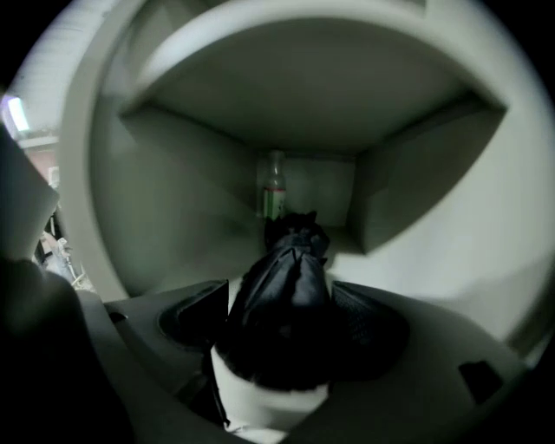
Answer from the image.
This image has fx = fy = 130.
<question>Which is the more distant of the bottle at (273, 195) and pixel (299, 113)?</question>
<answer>the bottle at (273, 195)</answer>
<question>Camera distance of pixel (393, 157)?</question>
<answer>14.2 centimeters</answer>
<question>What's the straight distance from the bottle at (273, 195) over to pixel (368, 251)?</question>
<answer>26.3 centimeters</answer>
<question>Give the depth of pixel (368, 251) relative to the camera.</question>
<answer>21.0 centimeters</answer>
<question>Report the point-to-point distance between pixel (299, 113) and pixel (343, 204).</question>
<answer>27.6 centimeters</answer>
